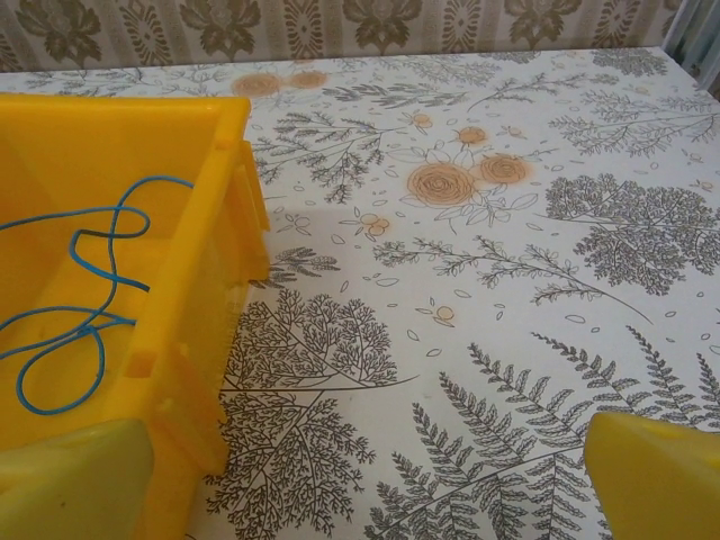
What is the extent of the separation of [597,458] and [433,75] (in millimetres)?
322

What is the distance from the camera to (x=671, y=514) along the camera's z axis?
69 millimetres

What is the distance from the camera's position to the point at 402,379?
0.18m

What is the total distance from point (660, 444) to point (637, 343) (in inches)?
5.31

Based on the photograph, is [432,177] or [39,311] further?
[432,177]

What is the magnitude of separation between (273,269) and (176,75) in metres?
0.24

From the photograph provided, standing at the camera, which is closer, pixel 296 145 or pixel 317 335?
pixel 317 335

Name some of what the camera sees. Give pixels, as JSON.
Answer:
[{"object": "blue cable", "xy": [88, 326]}]

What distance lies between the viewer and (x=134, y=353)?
0.345ft

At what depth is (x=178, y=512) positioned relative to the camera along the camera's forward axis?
5.43 inches

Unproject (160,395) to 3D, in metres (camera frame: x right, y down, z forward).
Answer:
(-0.050, 0.031, 0.107)

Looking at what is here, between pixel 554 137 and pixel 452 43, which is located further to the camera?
pixel 452 43

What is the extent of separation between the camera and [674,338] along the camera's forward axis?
19.0cm

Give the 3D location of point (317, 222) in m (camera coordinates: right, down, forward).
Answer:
(-0.025, -0.026, 0.243)

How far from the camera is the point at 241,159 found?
6.53 inches

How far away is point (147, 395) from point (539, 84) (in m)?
0.34

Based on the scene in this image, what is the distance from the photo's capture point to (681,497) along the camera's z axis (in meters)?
0.07

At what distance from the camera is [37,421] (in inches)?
6.69
